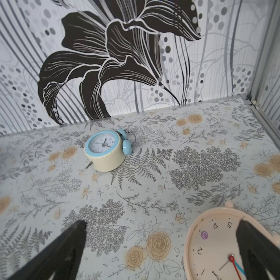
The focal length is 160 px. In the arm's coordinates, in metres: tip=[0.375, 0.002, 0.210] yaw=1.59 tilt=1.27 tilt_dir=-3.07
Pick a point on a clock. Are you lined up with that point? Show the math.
Clock: pixel (210, 242)
Where the gripper would land if lowered vertically: (183, 277)
Offset right in the image ≈ 0.044 m
Offset up in the image ≈ 0.032 m
Image right, in the arm's axes = (cos(yaw), sin(yaw)) = (cos(1.59), sin(1.59)) = (-0.019, 1.000)
Image up, in the arm's axes = (-sin(yaw), cos(yaw)) = (-1.000, -0.019)
Move = offset right × image right + offset up × image up = 0.044 × (-0.019, 1.000) + 0.032 × (-1.000, -0.019) = (-0.033, 0.043) m
Target = tip + move = (0.375, 0.002) + (-0.033, 0.043) = (0.342, 0.045) m
Length of the move = √((-0.033)² + 0.043²) = 0.054 m
Lined up (within 0.02 m)? 0.054 ≥ 0.02, so no
